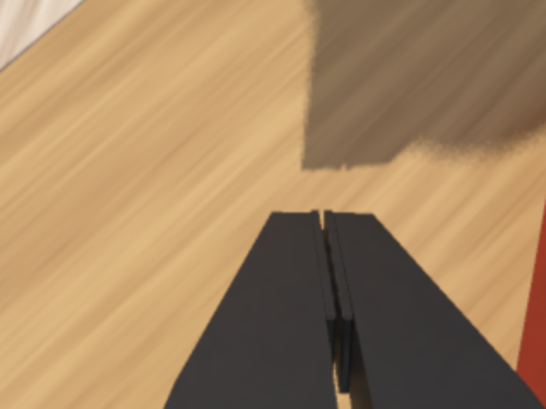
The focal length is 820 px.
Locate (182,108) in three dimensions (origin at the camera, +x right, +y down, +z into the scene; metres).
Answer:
(-0.017, -0.018, 0.152)

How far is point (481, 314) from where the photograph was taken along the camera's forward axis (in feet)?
0.500

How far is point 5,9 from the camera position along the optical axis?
15.3 cm

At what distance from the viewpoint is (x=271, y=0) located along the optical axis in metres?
0.157

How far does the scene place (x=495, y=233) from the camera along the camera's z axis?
0.508 ft

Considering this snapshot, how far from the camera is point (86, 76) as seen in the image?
151 mm

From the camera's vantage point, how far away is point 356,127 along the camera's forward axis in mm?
155

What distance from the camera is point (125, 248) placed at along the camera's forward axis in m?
0.147

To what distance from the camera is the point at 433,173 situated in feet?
0.510

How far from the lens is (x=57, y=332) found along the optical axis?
14.3cm
